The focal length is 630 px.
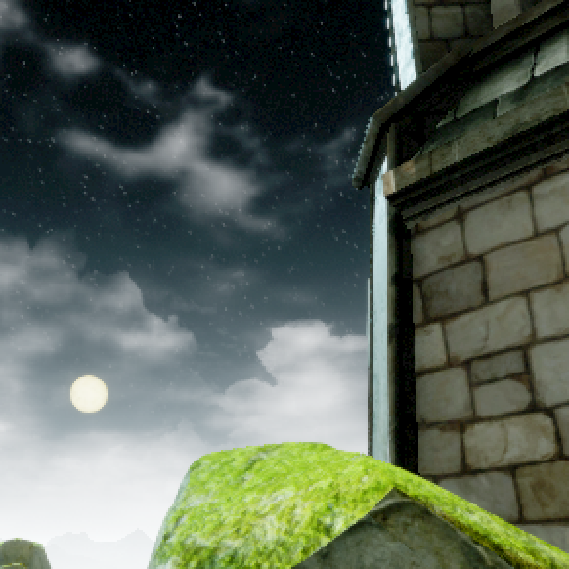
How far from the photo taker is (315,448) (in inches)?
105

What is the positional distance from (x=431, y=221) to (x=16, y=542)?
23772 millimetres

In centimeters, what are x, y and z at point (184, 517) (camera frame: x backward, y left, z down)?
(-217, 37, 86)

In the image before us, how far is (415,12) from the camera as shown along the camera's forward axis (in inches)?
230

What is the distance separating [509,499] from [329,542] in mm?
2592

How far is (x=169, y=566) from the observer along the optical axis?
1844 mm

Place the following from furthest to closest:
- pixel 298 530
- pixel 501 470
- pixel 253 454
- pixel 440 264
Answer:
1. pixel 440 264
2. pixel 501 470
3. pixel 253 454
4. pixel 298 530

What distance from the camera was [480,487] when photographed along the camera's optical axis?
3980 millimetres

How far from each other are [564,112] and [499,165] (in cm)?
48

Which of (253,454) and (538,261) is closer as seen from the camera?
(253,454)

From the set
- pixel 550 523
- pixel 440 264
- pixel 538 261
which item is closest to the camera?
pixel 550 523

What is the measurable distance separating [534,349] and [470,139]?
4.93 feet

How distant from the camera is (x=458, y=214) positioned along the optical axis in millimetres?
4767

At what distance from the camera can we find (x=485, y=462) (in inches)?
158

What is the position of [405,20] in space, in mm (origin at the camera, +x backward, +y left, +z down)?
(-6092, -994, -2227)

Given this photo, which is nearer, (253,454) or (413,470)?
(253,454)

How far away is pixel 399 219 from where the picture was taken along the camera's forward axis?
16.4ft

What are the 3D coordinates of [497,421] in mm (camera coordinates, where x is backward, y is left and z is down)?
(-4057, -1313, 897)

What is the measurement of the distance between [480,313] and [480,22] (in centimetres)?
275

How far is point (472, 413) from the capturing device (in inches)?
165

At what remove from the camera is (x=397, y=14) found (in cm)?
636

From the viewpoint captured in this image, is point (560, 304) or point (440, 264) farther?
point (440, 264)

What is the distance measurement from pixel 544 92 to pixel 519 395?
2063 mm
